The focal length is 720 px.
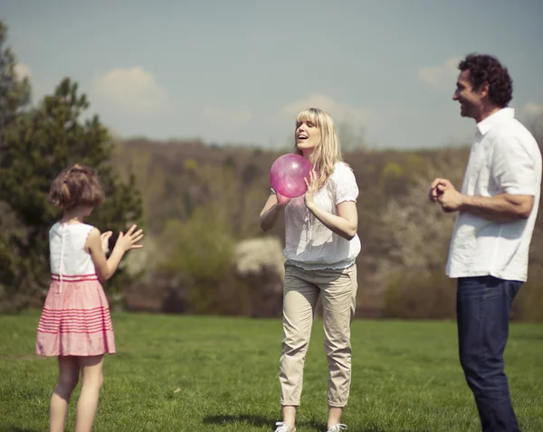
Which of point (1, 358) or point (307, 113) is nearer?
point (307, 113)

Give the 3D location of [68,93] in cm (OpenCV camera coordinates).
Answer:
(-564, -340, 1995)

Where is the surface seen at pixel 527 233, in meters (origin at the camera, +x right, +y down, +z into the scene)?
(1.43, 0.10, 4.02)

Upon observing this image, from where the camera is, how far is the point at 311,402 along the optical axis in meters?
6.80

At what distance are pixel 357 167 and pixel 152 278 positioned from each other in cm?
1725

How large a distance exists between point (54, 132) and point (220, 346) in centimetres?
885

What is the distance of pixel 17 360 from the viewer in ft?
30.0

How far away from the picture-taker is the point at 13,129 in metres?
26.9

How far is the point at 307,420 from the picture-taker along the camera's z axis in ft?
19.1

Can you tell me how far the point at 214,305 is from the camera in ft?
143

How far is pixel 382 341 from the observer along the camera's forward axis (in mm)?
16828

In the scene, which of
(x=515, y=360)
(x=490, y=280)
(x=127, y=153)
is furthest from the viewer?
(x=127, y=153)

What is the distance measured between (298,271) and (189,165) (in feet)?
225

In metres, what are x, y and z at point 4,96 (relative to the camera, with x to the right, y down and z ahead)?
(-10.78, -4.85, 29.06)

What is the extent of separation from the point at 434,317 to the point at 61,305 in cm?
3391

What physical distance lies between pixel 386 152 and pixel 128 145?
2941 centimetres

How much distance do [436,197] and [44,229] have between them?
677 inches

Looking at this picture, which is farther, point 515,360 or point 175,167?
point 175,167

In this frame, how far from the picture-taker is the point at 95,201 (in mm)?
4305

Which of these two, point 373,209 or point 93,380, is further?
point 373,209

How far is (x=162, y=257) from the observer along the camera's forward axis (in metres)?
51.6

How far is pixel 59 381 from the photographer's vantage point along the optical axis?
4.34 meters

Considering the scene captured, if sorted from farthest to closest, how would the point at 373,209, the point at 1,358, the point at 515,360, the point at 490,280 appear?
the point at 373,209 > the point at 515,360 > the point at 1,358 > the point at 490,280
